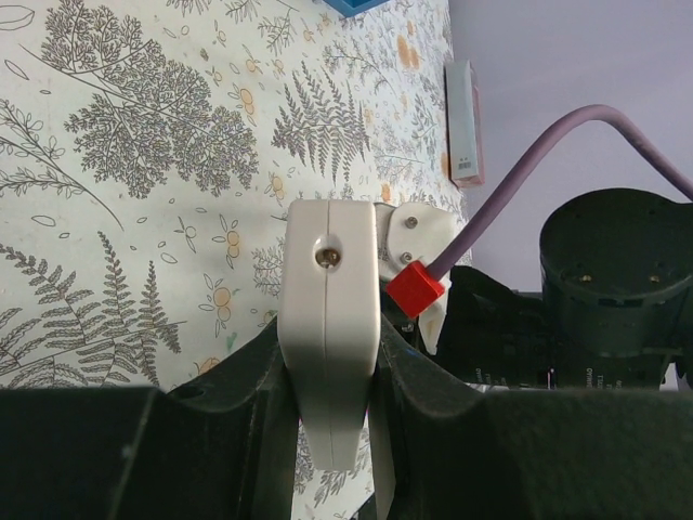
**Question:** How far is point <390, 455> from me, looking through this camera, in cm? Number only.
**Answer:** 7.0

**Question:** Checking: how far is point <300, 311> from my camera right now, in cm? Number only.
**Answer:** 8.3

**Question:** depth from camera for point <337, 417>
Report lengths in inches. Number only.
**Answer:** 4.7

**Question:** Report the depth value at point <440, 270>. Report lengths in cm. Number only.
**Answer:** 17.3

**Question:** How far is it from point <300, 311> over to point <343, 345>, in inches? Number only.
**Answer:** 0.4

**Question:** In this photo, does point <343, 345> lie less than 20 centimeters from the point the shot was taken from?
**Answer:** yes

